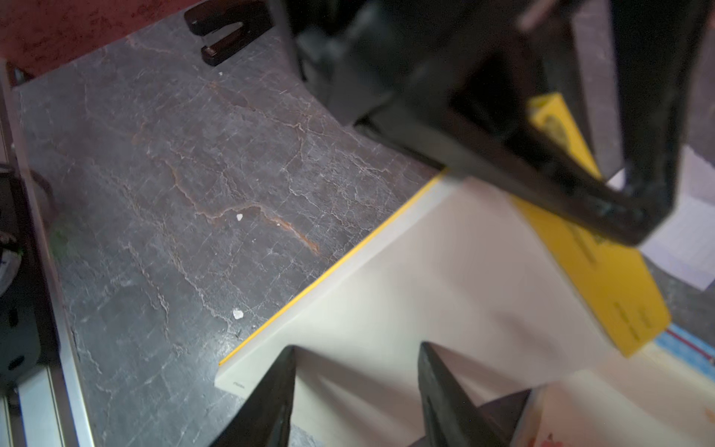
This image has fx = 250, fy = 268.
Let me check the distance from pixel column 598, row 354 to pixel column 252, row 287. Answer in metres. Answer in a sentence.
The direct distance between pixel column 598, row 354 and pixel column 252, row 287 works out to 0.206 m.

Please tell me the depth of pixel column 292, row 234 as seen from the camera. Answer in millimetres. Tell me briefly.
The depth of pixel column 292, row 234 is 222 mm.

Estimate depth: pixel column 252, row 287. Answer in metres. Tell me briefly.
The depth of pixel column 252, row 287 is 0.206 m.

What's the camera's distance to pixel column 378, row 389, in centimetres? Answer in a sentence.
The distance from the camera to pixel column 378, row 389 is 9.6 cm.

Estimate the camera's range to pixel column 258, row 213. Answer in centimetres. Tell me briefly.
The depth of pixel column 258, row 213 is 23.2 cm.

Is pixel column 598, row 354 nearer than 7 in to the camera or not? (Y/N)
Y

